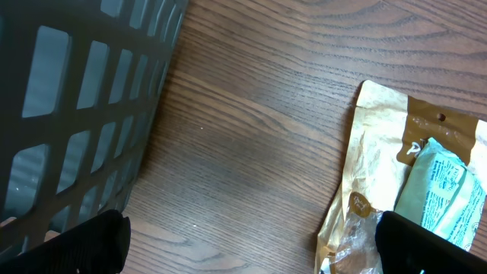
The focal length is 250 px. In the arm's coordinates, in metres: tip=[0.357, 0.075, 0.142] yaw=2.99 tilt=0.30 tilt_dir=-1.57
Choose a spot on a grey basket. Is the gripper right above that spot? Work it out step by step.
Grey basket: at (93, 98)
Going straight down, the gripper lands at: (250, 146)
Error right in the picture ≈ -0.074 m
Error up in the picture ≈ 0.047 m
Picture right, in the arm's axes = (cos(yaw), sin(yaw)) = (cos(2.99), sin(2.99)) = (-0.989, 0.151)
Picture up, in the arm's axes = (-sin(yaw), cos(yaw)) = (-0.151, -0.989)
Move = error right × picture right + error up × picture up = -0.074 × (-0.989, 0.151) + 0.047 × (-0.151, -0.989) = (0.066, -0.058) m
New position = tip + move = (0.357, 0.075) + (0.066, -0.058) = (0.423, 0.017) m
Distance to move = √(0.066² + (-0.058)²) = 0.088 m
Lined up (within 0.02 m)? 0.088 ≥ 0.02, so no
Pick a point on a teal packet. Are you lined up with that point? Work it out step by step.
Teal packet: at (442, 198)
Going straight down, the gripper lands at: (250, 146)
Error right in the picture ≈ 0.153 m
Error up in the picture ≈ -0.028 m
Picture right, in the arm's axes = (cos(yaw), sin(yaw)) = (cos(2.99), sin(2.99)) = (-0.989, 0.151)
Picture up, in the arm's axes = (-sin(yaw), cos(yaw)) = (-0.151, -0.989)
Move = error right × picture right + error up × picture up = 0.153 × (-0.989, 0.151) + (-0.028) × (-0.151, -0.989) = (-0.147, 0.051) m
New position = tip + move = (0.357, 0.075) + (-0.147, 0.051) = (0.210, 0.126) m
Distance to move = √((-0.147)² + 0.051²) = 0.156 m
Lined up (within 0.02 m)? 0.156 ≥ 0.02, so no
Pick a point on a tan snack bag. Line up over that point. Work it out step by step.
Tan snack bag: at (398, 120)
Going straight down, the gripper lands at: (250, 146)
Error right in the picture ≈ 0.129 m
Error up in the picture ≈ 0.030 m
Picture right, in the arm's axes = (cos(yaw), sin(yaw)) = (cos(2.99), sin(2.99)) = (-0.989, 0.151)
Picture up, in the arm's axes = (-sin(yaw), cos(yaw)) = (-0.151, -0.989)
Move = error right × picture right + error up × picture up = 0.129 × (-0.989, 0.151) + 0.030 × (-0.151, -0.989) = (-0.132, -0.010) m
New position = tip + move = (0.357, 0.075) + (-0.132, -0.010) = (0.225, 0.065) m
Distance to move = √((-0.132)² + (-0.010)²) = 0.132 m
Already lined up (within 0.02 m)? 0.132 ≥ 0.02, so no
